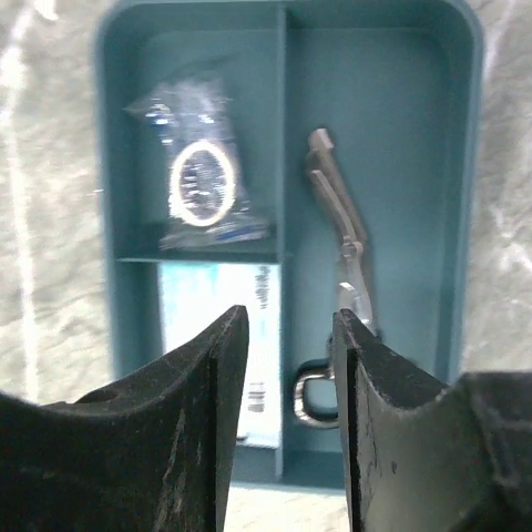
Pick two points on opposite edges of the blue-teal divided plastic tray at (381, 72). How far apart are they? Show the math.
Real size ~ 15.0 cm
Opposite edges: (106, 244), (467, 244)
Size in the image = 467 - 106 = 361 px
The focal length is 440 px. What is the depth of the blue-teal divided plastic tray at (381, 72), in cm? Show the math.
Distance = focal length * real size / size in the image = 440 * 15.0 / 361 = 18.3 cm
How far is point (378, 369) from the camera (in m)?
0.09
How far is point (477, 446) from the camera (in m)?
0.04
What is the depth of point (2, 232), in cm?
22.3
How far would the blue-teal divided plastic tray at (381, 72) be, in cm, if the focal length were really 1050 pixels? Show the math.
Distance = focal length * real size / size in the image = 1050 * 15.0 / 361 = 43.6 cm
